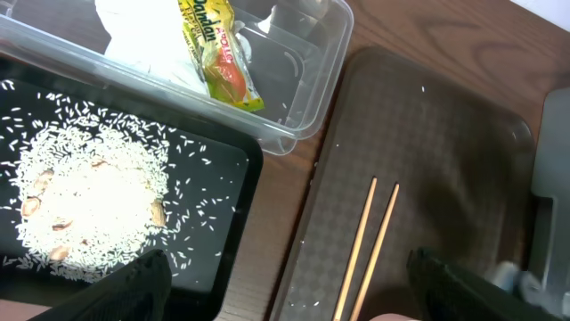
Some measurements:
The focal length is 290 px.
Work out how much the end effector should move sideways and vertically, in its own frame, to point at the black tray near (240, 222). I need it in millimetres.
left by 49 millimetres, down by 122 millimetres
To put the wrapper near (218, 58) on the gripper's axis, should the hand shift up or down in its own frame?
up
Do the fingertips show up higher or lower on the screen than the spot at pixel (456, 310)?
higher
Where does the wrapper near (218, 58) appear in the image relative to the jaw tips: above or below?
above
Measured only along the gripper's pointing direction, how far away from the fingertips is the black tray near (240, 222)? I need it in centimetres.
17.7 centimetres
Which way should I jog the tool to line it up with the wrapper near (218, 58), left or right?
left
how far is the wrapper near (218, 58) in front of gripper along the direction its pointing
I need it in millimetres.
229 millimetres
